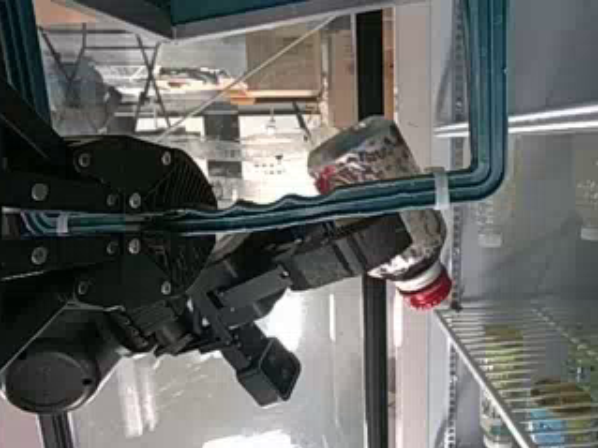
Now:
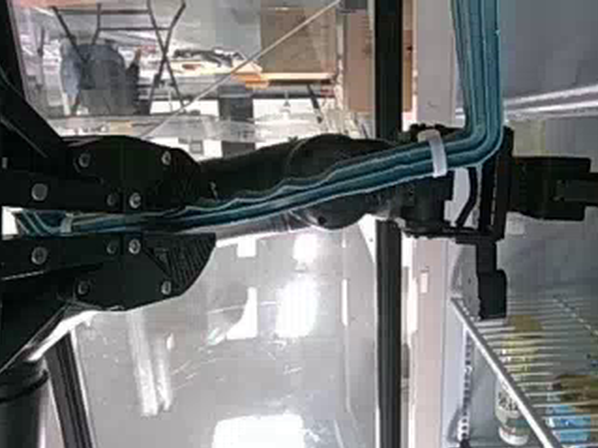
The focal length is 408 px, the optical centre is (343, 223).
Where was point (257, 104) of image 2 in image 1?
[243, 120]
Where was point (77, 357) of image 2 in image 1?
hidden
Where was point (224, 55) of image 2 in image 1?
[209, 72]
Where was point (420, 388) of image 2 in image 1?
[407, 403]
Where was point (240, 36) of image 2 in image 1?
[226, 55]
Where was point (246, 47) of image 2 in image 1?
[232, 67]
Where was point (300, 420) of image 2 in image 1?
[289, 436]
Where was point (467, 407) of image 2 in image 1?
[453, 418]
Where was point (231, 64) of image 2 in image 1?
[217, 82]
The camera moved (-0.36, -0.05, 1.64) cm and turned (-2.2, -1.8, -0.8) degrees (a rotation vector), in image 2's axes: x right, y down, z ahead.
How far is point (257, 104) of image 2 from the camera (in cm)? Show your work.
In image 1: (243, 120)
Lens distortion: small
With the camera's turn undone = (243, 120) rotated by (2.2, 1.8, 0.8) degrees = (257, 103)
Shift in y = 103 − 104 = -1 px, too small to triangulate
Depth by eye ≈ 61.8 cm
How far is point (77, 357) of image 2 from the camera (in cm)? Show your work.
In image 1: hidden, so can't triangulate
Depth by eye ≈ 66.8 cm
